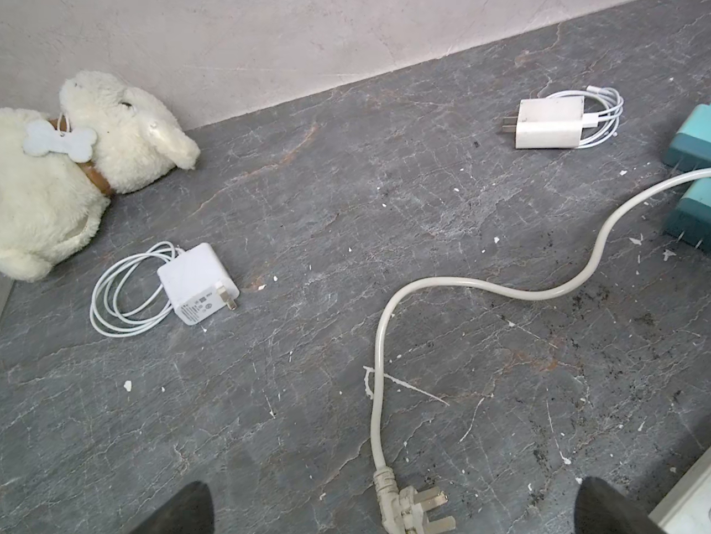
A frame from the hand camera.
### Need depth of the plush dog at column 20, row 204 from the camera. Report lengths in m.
0.333 m

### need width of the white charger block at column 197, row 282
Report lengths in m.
0.050 m

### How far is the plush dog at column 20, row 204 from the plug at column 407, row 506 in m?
0.410 m

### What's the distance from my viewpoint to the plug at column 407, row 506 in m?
0.210 m

